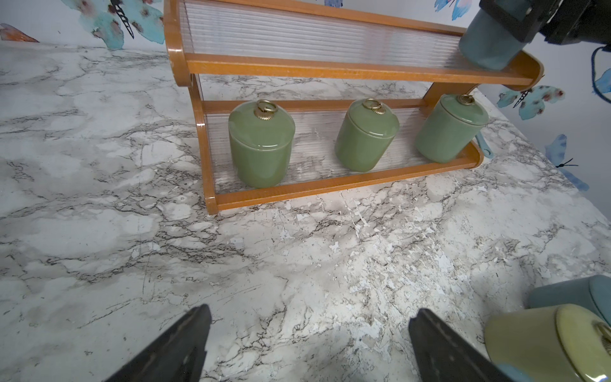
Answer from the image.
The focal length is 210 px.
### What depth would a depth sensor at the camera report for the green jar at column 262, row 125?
227 millimetres

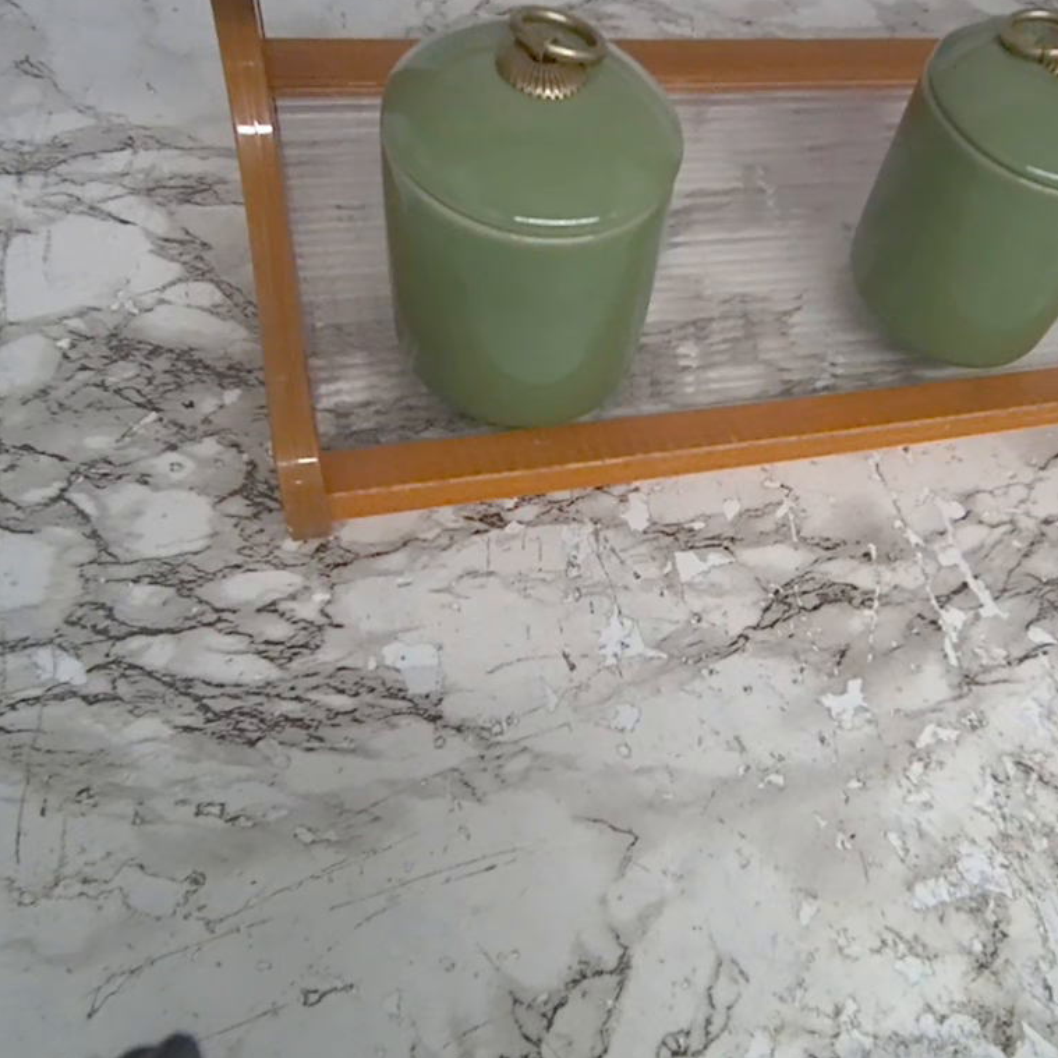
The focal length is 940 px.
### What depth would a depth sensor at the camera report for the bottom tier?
324 millimetres

